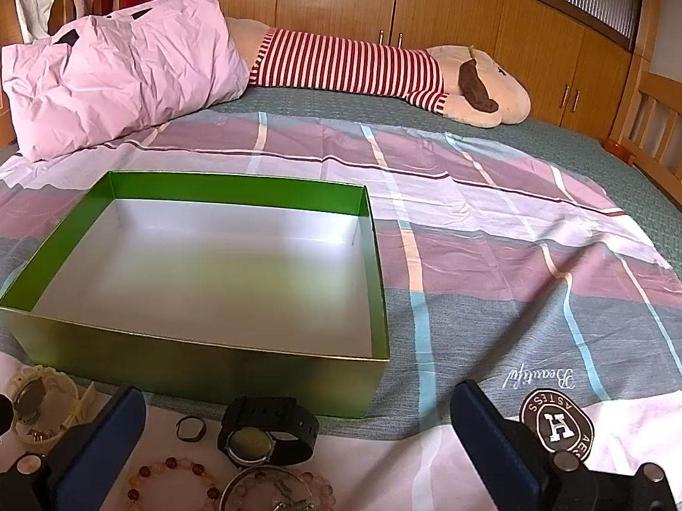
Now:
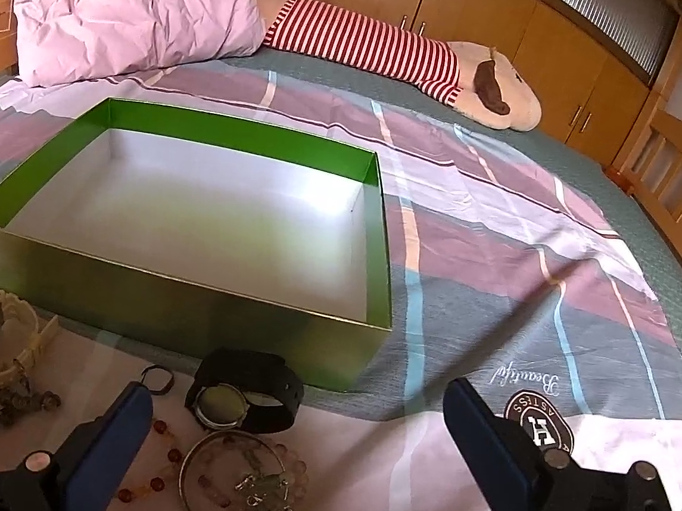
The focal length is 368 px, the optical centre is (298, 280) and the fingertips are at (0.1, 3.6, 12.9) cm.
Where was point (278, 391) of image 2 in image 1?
[294, 428]
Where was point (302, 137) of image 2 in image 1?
[296, 183]
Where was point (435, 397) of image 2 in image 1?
[446, 411]
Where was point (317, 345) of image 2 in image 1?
[325, 382]
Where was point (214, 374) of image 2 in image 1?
[237, 420]
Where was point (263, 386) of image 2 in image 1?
[280, 426]
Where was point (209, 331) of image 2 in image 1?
[233, 381]
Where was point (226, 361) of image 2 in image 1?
[245, 409]
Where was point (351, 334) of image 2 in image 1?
[354, 368]
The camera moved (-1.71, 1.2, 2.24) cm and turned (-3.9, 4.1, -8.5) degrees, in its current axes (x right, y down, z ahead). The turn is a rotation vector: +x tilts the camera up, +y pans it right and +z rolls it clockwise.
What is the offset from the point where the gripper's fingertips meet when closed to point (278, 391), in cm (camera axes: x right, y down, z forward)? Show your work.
Same point in image 1: (294, 428)
Lens distortion: small
Corrected for the turn = (294, 428) rotated by (3.9, -4.1, 8.5) degrees = (248, 396)
Parallax in x = 248 - 278 = -30 px
Pixels from centre = 248 - 298 = -50 px
Depth = (focal length * move right - pixels from centre * move ahead) / parallax = (368 * (-1.71) - (-50) * 2.24) / (-30) = (-629.28 - (-112)) / (-30) = -517.28 / (-30) = 17.2 cm
Right of the camera = (x - centre x) * depth / focal length = (278 - 298) * 17.2 / 368 = -0.9 cm
Down from the camera = (y - centre y) * depth / focal length = (391 - 280) * 17.2 / 368 = 5.2 cm
From the fingertips = (right, down, depth) - fingertips = (-0.9, 5.2, 17.2) - (0.1, 3.6, 12.9) = (-1.0, 1.6, 4.3) cm
Is that point where the fingertips would close? no
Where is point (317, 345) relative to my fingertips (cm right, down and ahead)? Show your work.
Same point in image 1: (325, 382)
Lens distortion: small
Corrected for the turn = (325, 382) rotated by (3.9, -4.1, 8.5) degrees = (285, 356)
Parallax in x = 285 - 317 = -32 px
Pixels from centre = 285 - 298 = -13 px
Depth = (focal length * move right - pixels from centre * move ahead) / parallax = (368 * (-1.71) - (-13) * 2.24) / (-32) = (-629.28 - (-29.12)) / (-32) = -600.16 / (-32) = 18.8 cm
Right of the camera = (x - centre x) * depth / focal length = (317 - 298) * 18.8 / 368 = 1.0 cm
Down from the camera = (y - centre y) * depth / focal length = (345 - 280) * 18.8 / 368 = 3.3 cm
From the fingertips = (right, down, depth) - fingertips = (1.0, 3.3, 18.8) - (0.1, 3.6, 12.9) = (0.9, -0.3, 5.9) cm
Is that point where the fingertips would close? no
